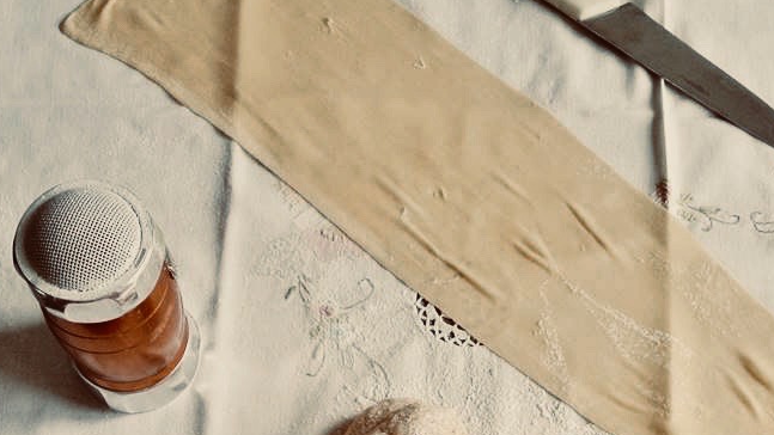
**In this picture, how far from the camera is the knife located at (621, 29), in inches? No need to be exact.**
40 inches

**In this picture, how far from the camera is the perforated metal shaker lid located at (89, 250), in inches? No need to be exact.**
32 inches

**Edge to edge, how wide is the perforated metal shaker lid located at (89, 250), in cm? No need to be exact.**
7 centimeters

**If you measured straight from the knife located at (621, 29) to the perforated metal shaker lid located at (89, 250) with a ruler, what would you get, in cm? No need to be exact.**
36 centimeters

